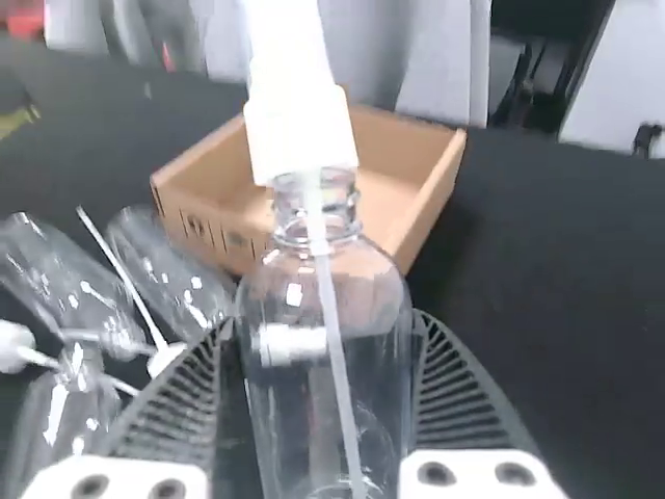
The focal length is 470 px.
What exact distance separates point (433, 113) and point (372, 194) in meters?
0.198

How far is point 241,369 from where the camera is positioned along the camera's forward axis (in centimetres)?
11.8

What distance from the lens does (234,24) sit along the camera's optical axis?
525 mm

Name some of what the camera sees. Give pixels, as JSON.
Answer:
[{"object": "clear bottle", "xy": [317, 313]}]

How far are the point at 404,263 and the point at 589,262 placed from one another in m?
0.123

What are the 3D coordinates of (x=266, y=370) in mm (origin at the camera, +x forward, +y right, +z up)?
(109, -14, -29)

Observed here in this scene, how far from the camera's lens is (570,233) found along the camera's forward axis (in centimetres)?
31.7

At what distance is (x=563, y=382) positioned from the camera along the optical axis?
0.242 metres

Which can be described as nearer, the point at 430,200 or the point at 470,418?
the point at 470,418

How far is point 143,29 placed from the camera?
561 millimetres

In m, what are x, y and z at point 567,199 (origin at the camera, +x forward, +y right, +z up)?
(0.341, 0.174, 0.032)

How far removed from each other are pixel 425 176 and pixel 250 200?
0.130m

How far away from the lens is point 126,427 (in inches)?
3.39

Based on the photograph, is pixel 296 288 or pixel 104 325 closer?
pixel 296 288

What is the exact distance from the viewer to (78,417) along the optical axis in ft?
0.677

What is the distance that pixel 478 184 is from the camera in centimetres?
35.4

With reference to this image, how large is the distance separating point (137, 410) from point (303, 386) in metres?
0.035

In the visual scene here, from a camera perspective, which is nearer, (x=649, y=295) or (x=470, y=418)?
(x=470, y=418)
